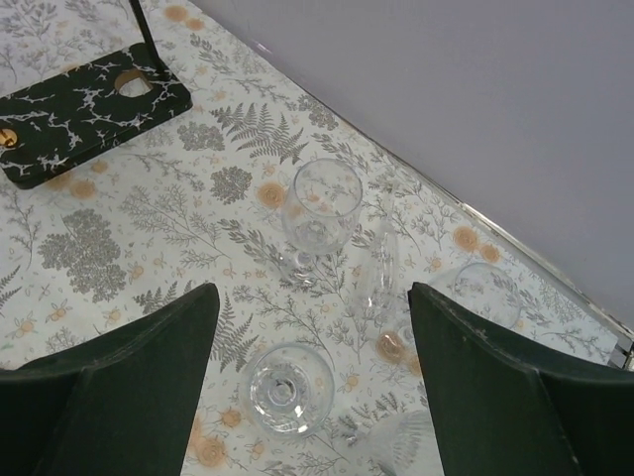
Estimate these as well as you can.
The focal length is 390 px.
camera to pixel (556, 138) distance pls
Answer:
44.2 cm.
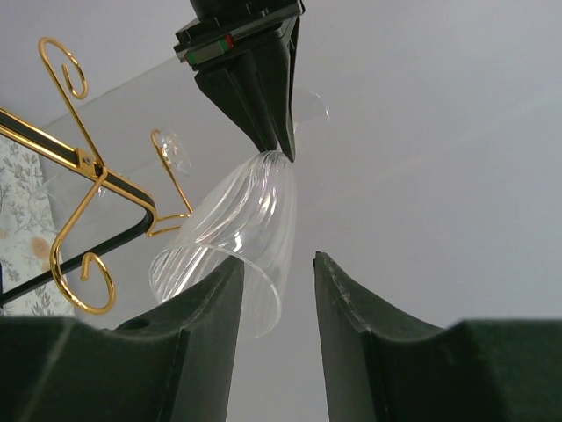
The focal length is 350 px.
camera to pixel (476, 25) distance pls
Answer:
57.8 cm.
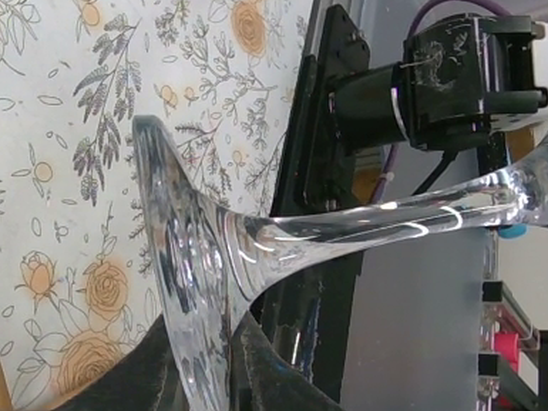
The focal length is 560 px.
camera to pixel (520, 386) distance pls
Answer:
83.3 cm.
